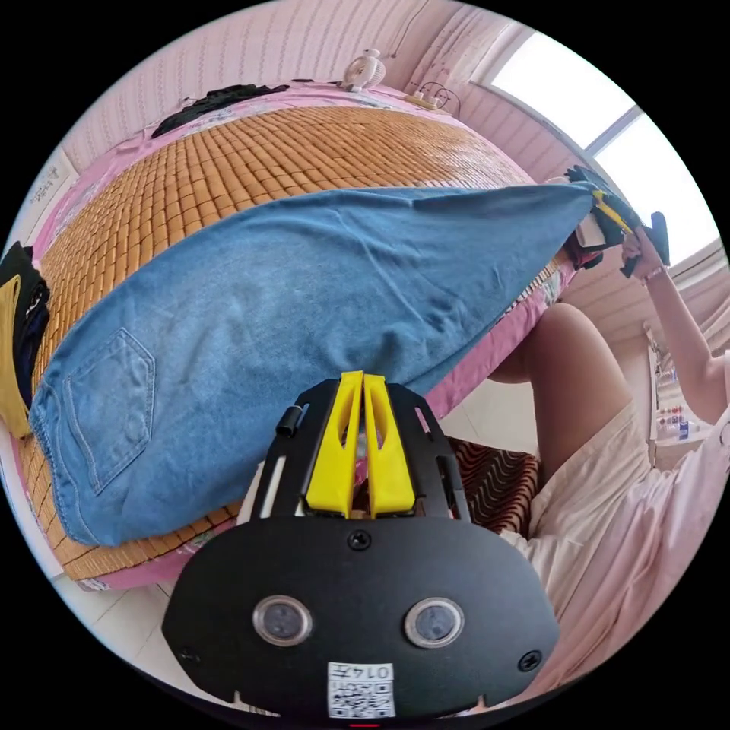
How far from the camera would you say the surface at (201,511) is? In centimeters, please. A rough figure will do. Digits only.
14

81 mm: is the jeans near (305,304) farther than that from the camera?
yes

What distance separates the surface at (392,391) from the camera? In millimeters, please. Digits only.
108

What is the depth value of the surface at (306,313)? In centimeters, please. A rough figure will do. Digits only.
20

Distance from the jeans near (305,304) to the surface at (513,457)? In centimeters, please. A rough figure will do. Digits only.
41

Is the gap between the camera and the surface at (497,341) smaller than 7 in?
no

